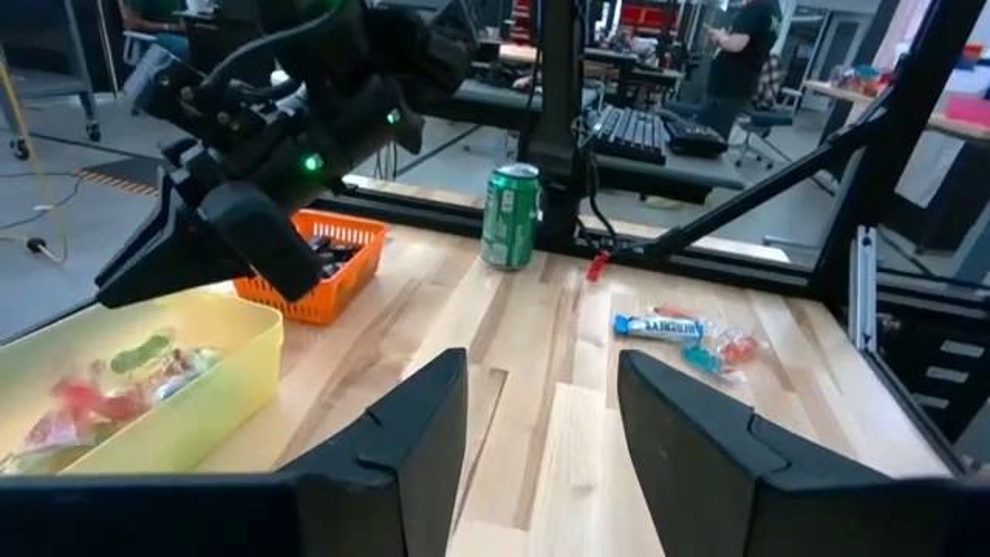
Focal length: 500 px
The approach depth from the fingertips to the blue-and-white chocolate bar is about 0.38 m.
The blue-and-white chocolate bar lies to the gripper's right.
